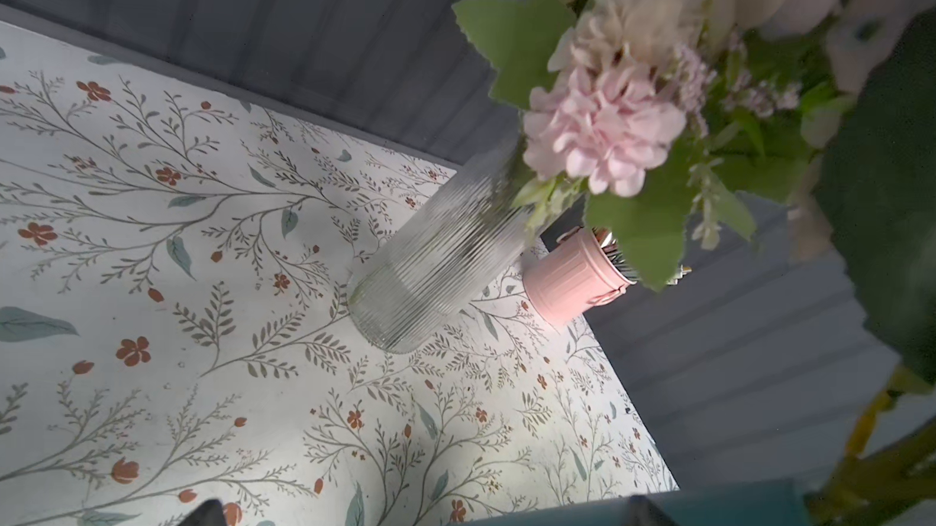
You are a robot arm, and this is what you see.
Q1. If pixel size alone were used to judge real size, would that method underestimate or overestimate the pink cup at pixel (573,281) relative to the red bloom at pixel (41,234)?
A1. Underestimate.

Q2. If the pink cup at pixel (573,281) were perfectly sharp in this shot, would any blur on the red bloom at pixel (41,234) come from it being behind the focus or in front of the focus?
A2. In front of the focus.

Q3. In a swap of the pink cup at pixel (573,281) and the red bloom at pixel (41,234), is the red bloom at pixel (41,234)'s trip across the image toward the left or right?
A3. Right.

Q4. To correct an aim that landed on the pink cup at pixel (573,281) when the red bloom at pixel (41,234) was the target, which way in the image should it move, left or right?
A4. Left.

